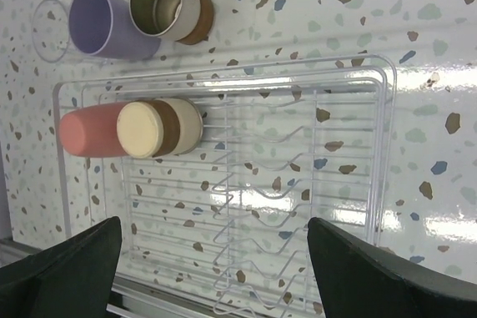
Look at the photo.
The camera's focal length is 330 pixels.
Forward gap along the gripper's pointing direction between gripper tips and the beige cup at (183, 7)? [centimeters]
29.4 cm.
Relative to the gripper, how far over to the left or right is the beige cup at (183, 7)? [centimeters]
Left: 3.6 cm.
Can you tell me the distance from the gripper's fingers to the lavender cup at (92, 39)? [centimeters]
38.6 cm.
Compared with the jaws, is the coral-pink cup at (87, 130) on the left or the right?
Left.
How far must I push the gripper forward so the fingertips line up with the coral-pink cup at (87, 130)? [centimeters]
21.8 cm.
